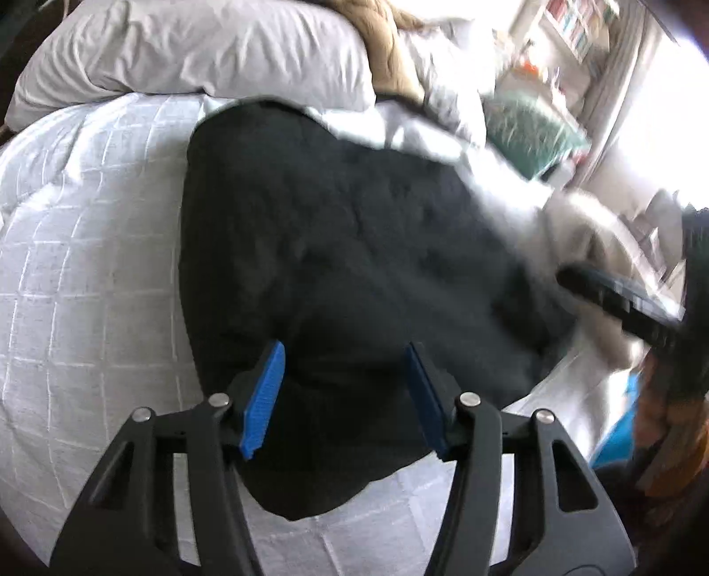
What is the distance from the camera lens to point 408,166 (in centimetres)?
26.1

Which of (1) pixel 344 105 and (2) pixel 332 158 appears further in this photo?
(1) pixel 344 105

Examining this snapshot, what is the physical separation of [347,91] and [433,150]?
212 mm

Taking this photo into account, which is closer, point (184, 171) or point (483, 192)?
point (184, 171)

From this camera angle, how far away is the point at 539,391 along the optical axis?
0.856ft

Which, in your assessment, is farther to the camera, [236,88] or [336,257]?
[236,88]

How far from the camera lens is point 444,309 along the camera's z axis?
0.178 m

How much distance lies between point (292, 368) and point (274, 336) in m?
0.020

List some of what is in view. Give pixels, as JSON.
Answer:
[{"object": "bed", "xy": [80, 265]}, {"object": "grey pillow", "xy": [199, 49]}]

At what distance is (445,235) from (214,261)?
0.179 m

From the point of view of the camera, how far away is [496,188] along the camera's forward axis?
475mm

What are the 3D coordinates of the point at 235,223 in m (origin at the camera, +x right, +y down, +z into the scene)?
(-0.074, -0.041, 0.173)

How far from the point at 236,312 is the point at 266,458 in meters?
0.080

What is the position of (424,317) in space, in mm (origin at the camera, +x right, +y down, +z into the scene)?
(51, 22, 169)

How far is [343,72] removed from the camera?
0.392 metres

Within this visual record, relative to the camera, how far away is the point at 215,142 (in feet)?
0.717

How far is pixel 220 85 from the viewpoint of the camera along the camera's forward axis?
346 millimetres

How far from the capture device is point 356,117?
460mm
